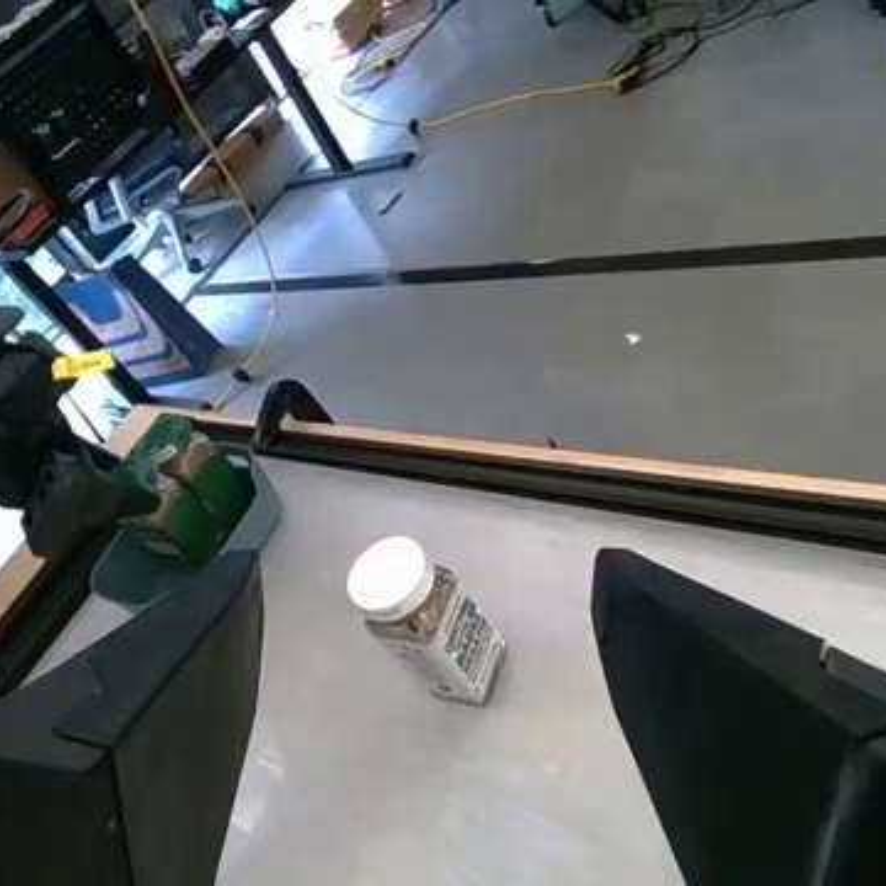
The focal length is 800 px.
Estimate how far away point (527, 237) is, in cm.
252.6
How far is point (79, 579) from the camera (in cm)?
73.9
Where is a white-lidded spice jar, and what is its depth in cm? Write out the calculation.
Position in the image: (427, 623)
Endpoints: (396, 655), (459, 589)
Apparent size = sqrt((459 - 396)**2 + (655 - 589)**2) = 91 px
True size ~ 4.8 cm
Distance from the camera = focal length * true size / apparent size = 800 * 4.8 / 91 = 42.2 cm
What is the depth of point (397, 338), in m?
2.51
